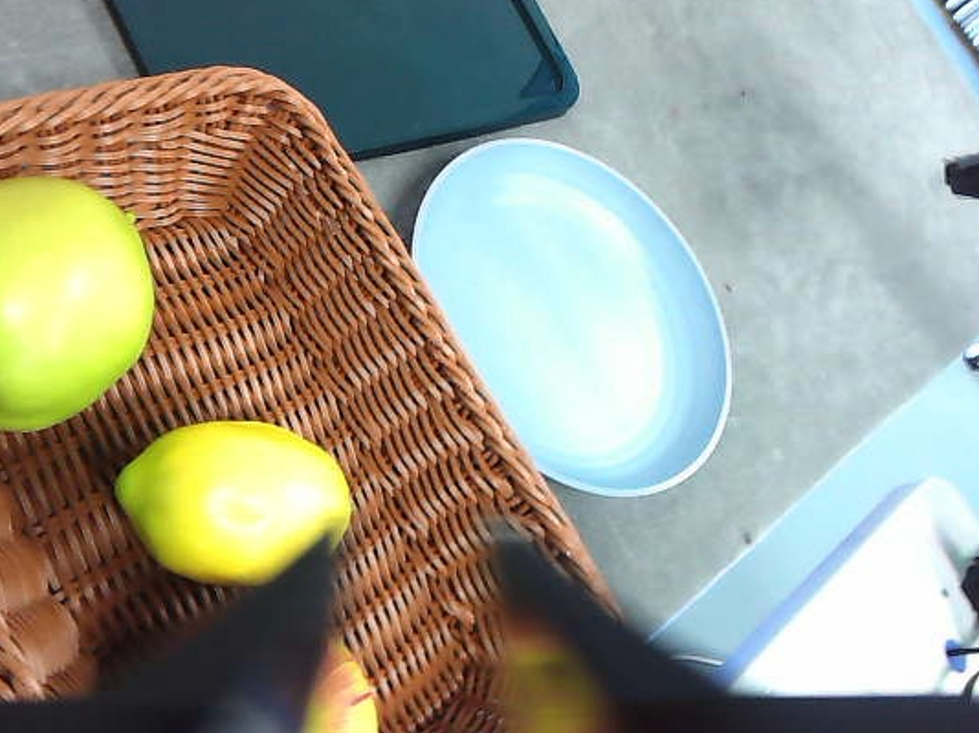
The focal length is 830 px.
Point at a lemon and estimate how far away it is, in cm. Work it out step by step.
Position in the image: (226, 497)
Edge pixels: (145, 545), (324, 449)
Apparent size = √((324 - 145)² + (545 - 449)²) = 203 px
Real size ≈ 6.7 cm
Distance from the camera = focal length · real size / apparent size = 830 · 6.7 / 203 = 27.4 cm
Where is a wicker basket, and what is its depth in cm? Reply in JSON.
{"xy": [299, 321], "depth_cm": 36.2}
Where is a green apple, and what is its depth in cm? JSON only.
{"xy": [26, 290], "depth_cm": 24.3}
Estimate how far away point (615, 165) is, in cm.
52.8
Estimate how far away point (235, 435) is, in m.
0.277
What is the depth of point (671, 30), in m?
0.617
